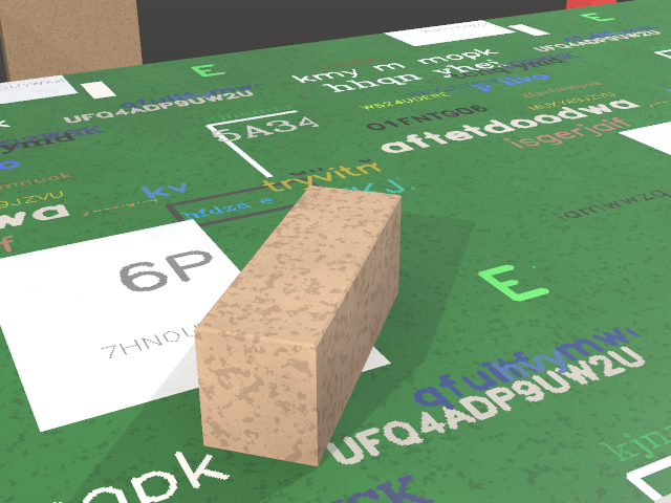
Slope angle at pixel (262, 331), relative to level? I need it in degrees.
2

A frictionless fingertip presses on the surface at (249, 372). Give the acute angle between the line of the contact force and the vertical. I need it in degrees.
90

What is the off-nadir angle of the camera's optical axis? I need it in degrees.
63

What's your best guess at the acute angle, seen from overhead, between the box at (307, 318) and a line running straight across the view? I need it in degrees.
74

